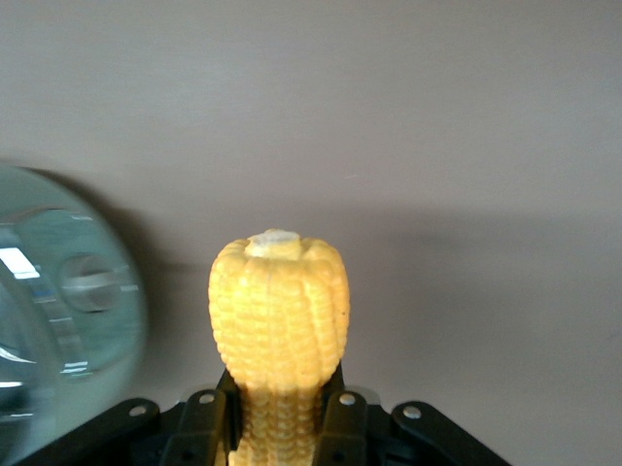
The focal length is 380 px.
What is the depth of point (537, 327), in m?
0.333
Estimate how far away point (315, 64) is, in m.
0.294
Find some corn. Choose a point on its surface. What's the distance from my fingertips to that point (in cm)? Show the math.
Where the fingertips would meet: pixel (288, 371), depth ≈ 16.4 cm
Corn: pixel (279, 293), depth ≈ 11.2 cm
Ahead = object depth - fingertip depth = 11.2 - 16.4 = -5.2 cm
Right of the fingertips ≈ 0.1 cm
Down from the fingertips ≈ -4.2 cm
Straight-line distance = √(ahead² + right² + down²) = √((-5.2)² + 0.1² + (-4.2)²) = 6.7 cm
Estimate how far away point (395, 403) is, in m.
0.357
